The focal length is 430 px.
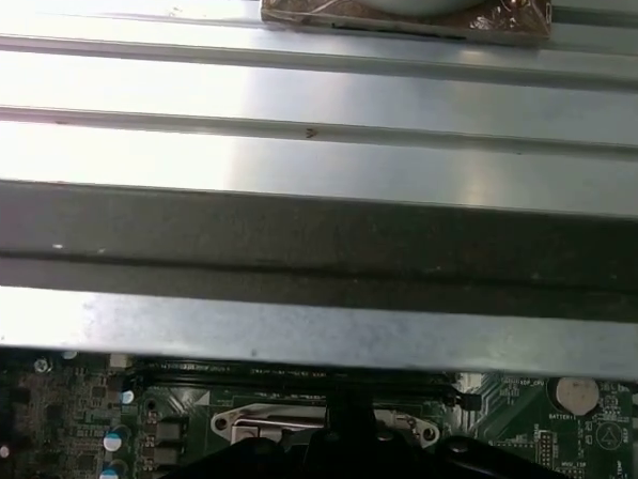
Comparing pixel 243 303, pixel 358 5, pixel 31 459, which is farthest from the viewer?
pixel 358 5

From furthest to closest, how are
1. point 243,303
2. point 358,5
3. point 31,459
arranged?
1. point 358,5
2. point 31,459
3. point 243,303

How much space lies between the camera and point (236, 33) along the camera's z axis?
0.766ft

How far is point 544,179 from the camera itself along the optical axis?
23.0 cm

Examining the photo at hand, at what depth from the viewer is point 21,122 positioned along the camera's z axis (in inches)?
8.92

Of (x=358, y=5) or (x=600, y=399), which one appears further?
(x=358, y=5)

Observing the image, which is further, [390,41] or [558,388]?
[390,41]

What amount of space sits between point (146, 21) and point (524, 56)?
211 mm

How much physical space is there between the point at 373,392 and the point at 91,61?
226mm

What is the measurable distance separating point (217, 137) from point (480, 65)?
0.150 m

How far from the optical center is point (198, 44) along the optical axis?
23.2cm

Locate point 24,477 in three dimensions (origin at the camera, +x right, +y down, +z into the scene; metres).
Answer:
(-0.130, 0.104, 0.184)

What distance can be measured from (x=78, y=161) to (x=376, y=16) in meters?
0.176

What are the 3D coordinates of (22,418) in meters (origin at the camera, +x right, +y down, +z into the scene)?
(-0.132, 0.080, 0.187)

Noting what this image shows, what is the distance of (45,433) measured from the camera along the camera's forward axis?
7.34 inches

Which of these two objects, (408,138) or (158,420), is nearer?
(158,420)

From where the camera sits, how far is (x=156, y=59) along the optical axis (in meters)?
0.238

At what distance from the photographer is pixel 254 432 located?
0.184 meters

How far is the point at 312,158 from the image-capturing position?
229 mm

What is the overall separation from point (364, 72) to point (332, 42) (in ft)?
0.079

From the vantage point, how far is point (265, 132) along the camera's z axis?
0.235 meters

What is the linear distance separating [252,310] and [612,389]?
21.5cm

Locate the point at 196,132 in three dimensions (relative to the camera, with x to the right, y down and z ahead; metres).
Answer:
(-0.067, -0.058, 0.232)
